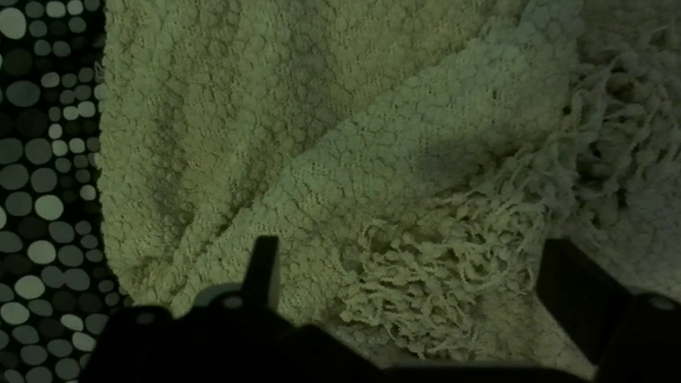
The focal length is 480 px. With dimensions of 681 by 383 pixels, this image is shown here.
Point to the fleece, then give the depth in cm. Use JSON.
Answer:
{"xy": [321, 82], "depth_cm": 36.5}

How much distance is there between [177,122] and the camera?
36.8cm

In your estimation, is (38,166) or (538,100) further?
(38,166)

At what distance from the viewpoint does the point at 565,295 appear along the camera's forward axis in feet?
0.486

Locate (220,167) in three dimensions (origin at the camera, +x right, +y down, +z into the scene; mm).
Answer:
(-96, -19, 380)

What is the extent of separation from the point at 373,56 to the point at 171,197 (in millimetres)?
194

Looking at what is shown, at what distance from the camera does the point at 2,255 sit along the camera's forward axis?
40.3 cm

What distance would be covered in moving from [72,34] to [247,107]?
15.6cm

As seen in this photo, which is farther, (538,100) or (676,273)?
(676,273)

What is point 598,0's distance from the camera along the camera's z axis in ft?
1.081

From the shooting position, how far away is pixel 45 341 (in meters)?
0.434

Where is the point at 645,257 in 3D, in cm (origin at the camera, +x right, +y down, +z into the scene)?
(23.5, 5.1, 38.5)

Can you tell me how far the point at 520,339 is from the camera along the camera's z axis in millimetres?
427

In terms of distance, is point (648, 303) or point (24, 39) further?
point (24, 39)

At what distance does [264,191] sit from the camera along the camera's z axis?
0.379 meters

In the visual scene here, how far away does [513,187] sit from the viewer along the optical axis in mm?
333

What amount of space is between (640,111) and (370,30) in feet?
0.624

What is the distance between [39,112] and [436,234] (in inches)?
12.92
